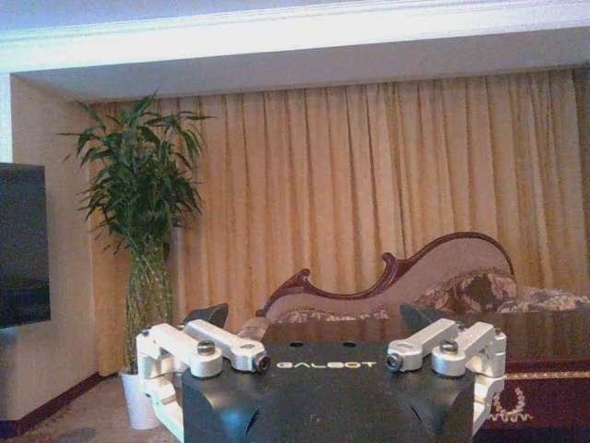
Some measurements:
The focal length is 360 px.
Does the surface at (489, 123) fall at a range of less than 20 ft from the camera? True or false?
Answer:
true
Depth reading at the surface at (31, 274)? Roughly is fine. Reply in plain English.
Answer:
The z-distance from the camera to the surface at (31, 274) is 7 ft.
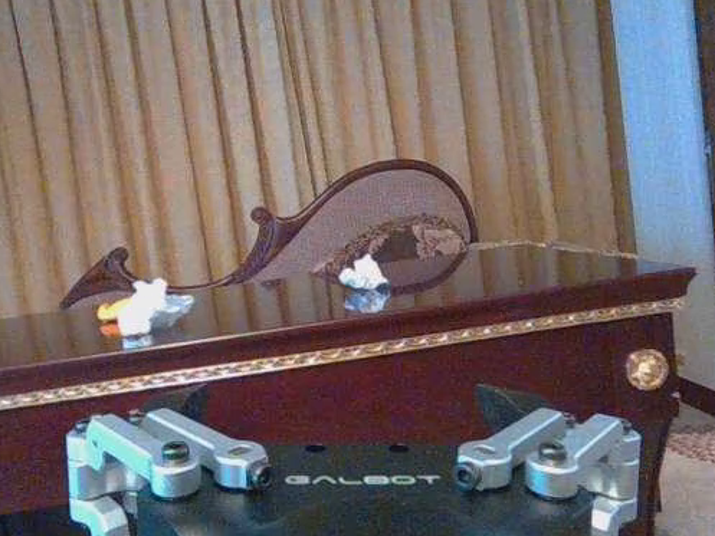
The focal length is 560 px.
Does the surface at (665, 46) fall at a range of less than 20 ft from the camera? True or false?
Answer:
true
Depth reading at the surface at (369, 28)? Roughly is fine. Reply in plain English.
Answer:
The z-distance from the camera to the surface at (369, 28) is 9 ft.
